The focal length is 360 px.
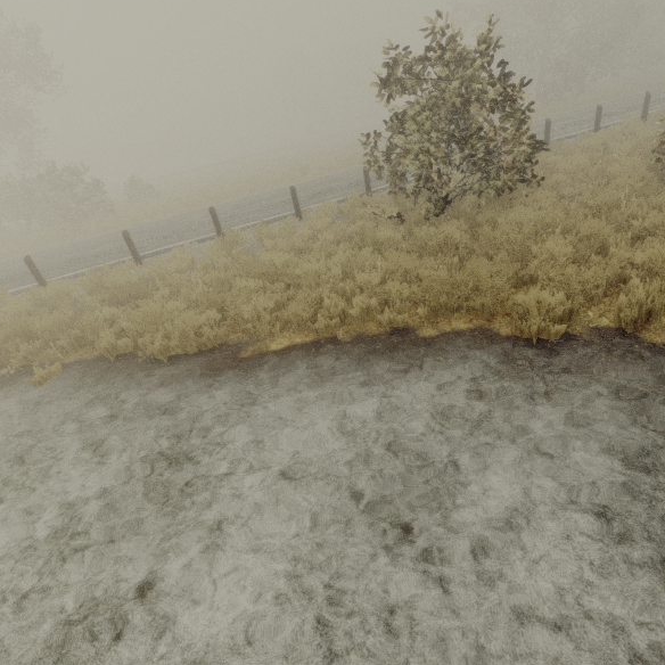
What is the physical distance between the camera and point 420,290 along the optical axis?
541 cm

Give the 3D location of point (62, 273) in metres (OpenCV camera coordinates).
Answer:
(-8.41, -1.83, 11.19)

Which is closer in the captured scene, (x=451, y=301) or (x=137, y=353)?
(x=451, y=301)

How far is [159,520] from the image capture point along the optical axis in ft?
11.3

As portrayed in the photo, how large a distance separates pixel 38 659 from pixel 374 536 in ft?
8.65

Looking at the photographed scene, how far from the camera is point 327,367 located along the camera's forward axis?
4.93 metres

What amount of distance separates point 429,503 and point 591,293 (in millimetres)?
3818

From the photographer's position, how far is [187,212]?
679 inches

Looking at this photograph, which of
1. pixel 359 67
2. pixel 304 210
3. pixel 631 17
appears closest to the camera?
pixel 304 210

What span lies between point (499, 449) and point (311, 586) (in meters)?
2.01

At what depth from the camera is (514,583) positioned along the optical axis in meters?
2.52

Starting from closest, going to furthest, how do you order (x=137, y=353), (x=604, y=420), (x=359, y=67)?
(x=604, y=420), (x=137, y=353), (x=359, y=67)

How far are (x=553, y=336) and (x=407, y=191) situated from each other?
7.04 meters

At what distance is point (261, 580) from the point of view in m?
2.86

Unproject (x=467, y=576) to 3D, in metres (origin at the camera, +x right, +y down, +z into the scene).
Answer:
(0.95, 1.73, 2.60)

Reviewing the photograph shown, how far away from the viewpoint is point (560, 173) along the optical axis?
9197 millimetres

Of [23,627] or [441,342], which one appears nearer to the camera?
[23,627]

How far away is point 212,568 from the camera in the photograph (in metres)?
2.99

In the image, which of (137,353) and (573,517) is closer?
(573,517)

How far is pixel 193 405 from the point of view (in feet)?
15.8

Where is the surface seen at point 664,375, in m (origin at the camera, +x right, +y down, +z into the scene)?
(3.33, 0.42, 3.71)

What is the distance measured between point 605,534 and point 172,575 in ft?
11.0

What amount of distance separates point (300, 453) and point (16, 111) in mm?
29569
